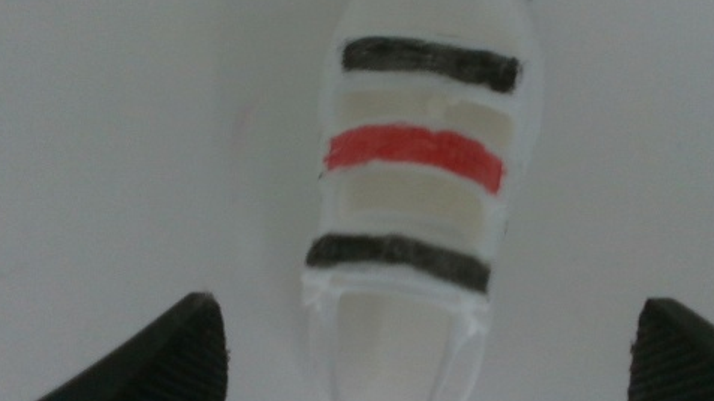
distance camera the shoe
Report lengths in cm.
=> About 14.8 cm.
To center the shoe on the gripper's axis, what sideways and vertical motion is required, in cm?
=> Move 0.0 cm to the left and 1.9 cm up to align with the shoe.
